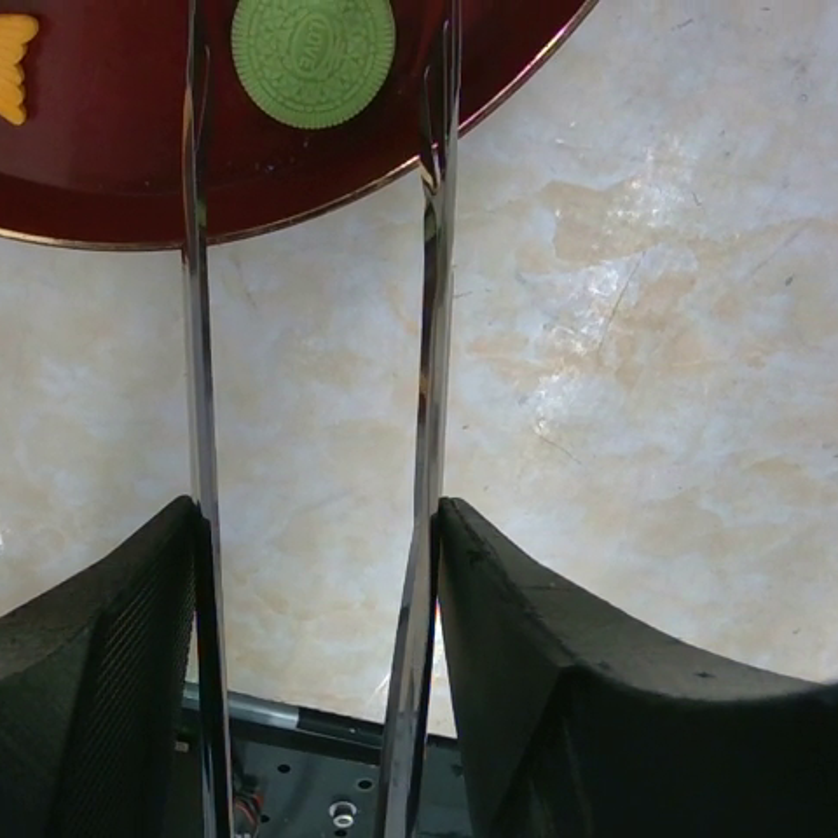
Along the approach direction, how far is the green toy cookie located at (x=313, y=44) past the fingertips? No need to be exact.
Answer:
About 13 centimeters, forward only.
